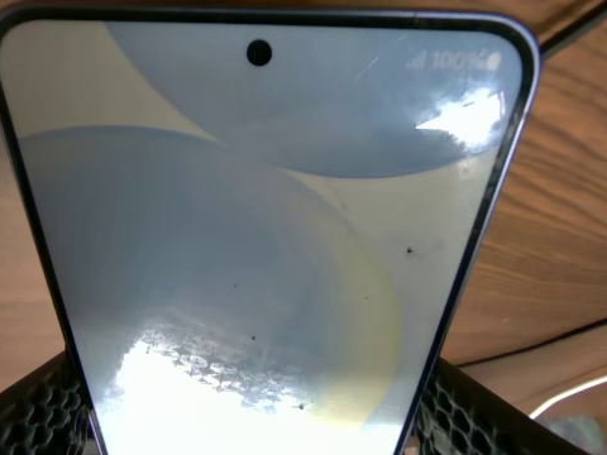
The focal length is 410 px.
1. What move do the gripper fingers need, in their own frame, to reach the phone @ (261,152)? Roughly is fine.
Measured from the fingertips in the gripper frame, the phone @ (261,152) lies 0 cm right, 6 cm up and 1 cm back.
